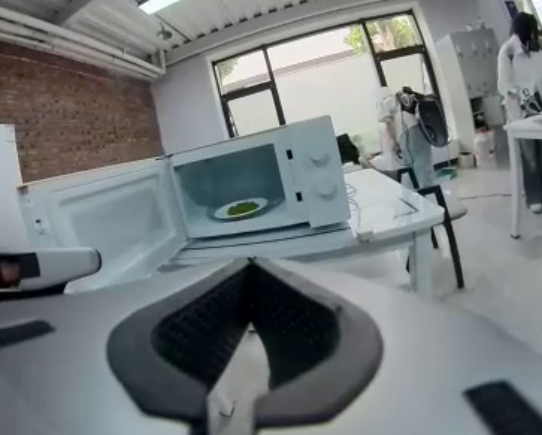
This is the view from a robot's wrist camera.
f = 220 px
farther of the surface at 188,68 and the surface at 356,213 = The surface at 188,68.
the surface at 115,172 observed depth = 1.2 feet.
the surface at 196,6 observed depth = 5.8 feet.
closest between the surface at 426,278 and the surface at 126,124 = The surface at 426,278.
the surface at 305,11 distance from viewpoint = 7.3 feet.
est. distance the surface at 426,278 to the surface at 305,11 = 11.1 feet.
